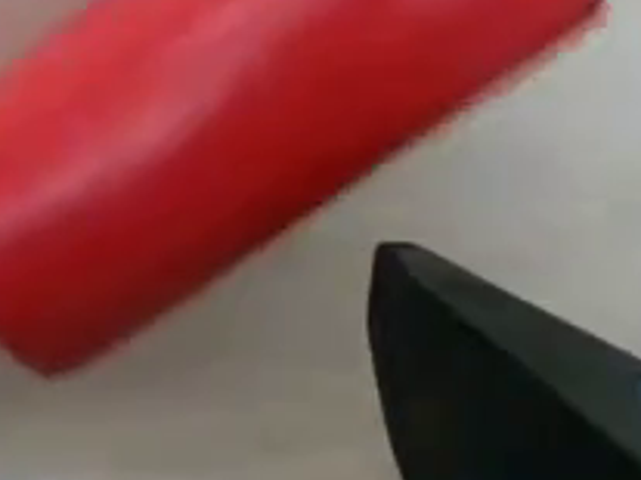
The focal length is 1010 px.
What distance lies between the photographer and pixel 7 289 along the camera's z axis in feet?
0.30

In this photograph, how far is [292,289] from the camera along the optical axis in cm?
14.1

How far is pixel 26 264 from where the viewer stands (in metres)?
0.09

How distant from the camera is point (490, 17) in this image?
93mm

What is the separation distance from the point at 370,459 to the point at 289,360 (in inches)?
1.12

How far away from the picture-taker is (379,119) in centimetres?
9.5

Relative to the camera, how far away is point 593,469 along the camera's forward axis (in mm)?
75

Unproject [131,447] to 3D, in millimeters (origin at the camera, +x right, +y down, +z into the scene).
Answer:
(-28, 31, 150)

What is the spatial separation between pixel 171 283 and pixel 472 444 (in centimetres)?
3.0

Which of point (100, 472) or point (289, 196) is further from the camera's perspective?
point (100, 472)

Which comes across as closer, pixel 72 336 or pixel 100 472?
pixel 72 336

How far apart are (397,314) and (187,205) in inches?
0.95

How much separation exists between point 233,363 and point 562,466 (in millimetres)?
73

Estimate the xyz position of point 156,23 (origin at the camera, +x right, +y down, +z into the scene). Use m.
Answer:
(-0.015, -0.020, 0.091)

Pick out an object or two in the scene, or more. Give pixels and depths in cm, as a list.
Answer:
- red round block (264, 66): 9.0 cm

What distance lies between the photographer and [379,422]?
16.4cm

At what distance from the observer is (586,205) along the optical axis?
14.9 centimetres
